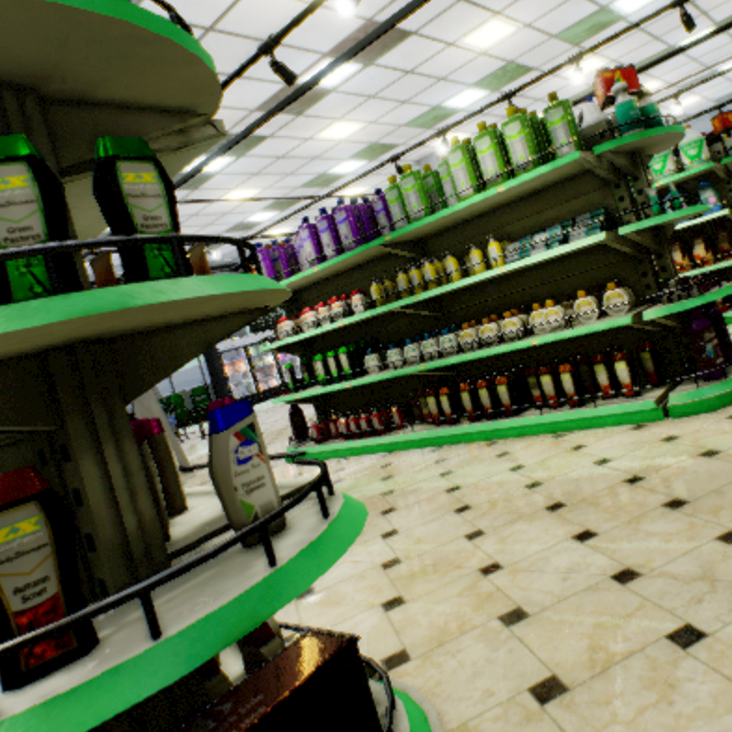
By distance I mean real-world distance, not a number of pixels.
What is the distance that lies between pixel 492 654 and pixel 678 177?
6521 mm

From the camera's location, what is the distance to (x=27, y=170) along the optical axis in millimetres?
1167

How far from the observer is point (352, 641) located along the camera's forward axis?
1.46 metres

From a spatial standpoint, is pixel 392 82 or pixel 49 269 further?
pixel 392 82

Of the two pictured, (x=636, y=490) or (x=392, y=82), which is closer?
(x=636, y=490)

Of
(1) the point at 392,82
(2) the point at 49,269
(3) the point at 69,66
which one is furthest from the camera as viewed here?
(1) the point at 392,82

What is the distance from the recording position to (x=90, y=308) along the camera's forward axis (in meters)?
1.07

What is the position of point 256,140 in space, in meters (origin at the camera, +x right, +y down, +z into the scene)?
(-1.90, -4.04, 10.52)

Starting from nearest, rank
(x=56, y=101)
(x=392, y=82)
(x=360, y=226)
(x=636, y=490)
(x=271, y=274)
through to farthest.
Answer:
(x=56, y=101) < (x=636, y=490) < (x=360, y=226) < (x=271, y=274) < (x=392, y=82)

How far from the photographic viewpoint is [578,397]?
4302mm

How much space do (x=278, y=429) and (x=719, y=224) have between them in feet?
25.4

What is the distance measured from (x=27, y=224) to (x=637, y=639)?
76.4 inches

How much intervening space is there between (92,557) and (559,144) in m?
3.91

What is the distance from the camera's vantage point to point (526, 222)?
4843mm

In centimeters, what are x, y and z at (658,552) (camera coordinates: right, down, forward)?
(114, 71, 228)

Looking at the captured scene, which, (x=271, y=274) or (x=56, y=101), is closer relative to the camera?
(x=56, y=101)

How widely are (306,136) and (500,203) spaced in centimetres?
712

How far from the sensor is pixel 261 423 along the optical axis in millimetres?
13063

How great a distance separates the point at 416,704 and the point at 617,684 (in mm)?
561

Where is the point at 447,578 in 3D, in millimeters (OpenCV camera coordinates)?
(382, 919, 2728)

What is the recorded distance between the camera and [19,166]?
45.8 inches

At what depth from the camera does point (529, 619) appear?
2.17 meters

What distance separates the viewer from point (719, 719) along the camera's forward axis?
4.72 feet
